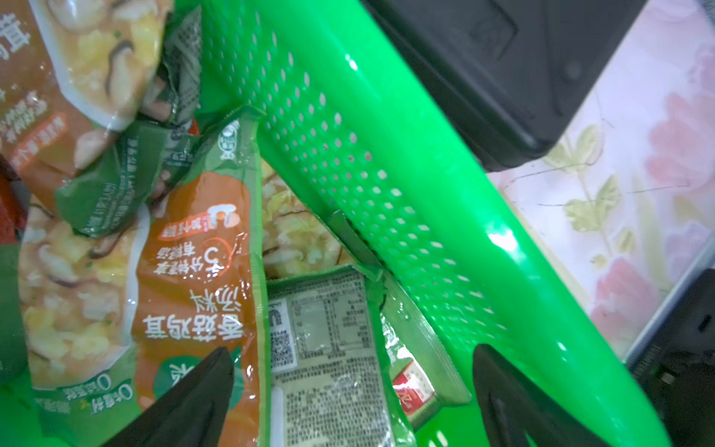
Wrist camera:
Operator: Give me the range from the camera to the point at (648,280).
A: 0.313 m
B: 0.201 m
C: 0.488 m
Robot: B
Operator: Is the point at (272,36) nearer the camera than the point at (288,119), or is it the reverse?
A: the point at (272,36)
B: the point at (288,119)
Robot: A
Operator: Estimate the distance from the camera to the point at (195,296).
A: 0.065 m
B: 0.254 m
C: 0.161 m
D: 0.102 m
Robot: D
Operator: Looking at this photo, is the point at (320,281) or the point at (460,304) farther from where the picture was taken?
A: the point at (320,281)
B: the point at (460,304)
Robot: A
